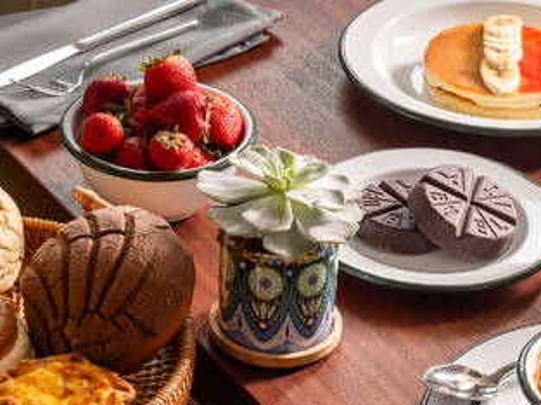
The estimated distance from the silver knife at (87, 42) to the white bowl of strawberry at (154, 135) is twenty-three centimetres.
Of the folded napkin at (78, 23) and the white bowl of strawberry, the shallower in depth is the white bowl of strawberry.
In this image, the depth of the silver knife at (87, 42) is roughly one hundred fifty-seven centimetres.
In camera coordinates, the silver fork at (102, 57) has a depth of one hundred fifty-six centimetres.
